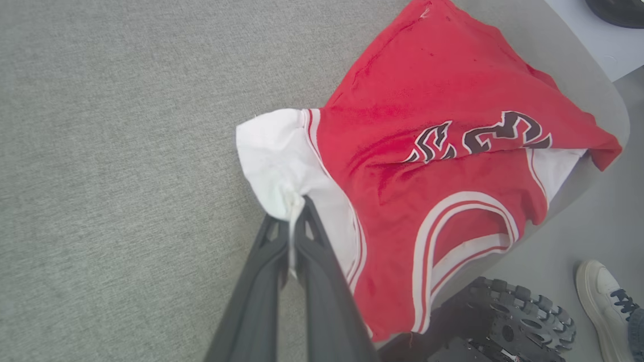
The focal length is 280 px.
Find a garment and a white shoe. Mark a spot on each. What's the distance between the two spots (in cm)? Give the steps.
Garment: pixel (440, 102), depth ≈ 25.6 cm
White shoe: pixel (593, 306), depth ≈ 67.4 cm
Difference in the image plane ≈ 74.3 cm
Depth difference = 67.4 - 25.6 = 41.8 cm
Distance = sqrt(difference in the image plane^2 + depth difference^2) = sqrt(74.3^2 + 41.8^2) = 85.3 cm
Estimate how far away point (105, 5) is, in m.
0.227
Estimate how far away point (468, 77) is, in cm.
28.2
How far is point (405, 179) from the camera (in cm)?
23.4
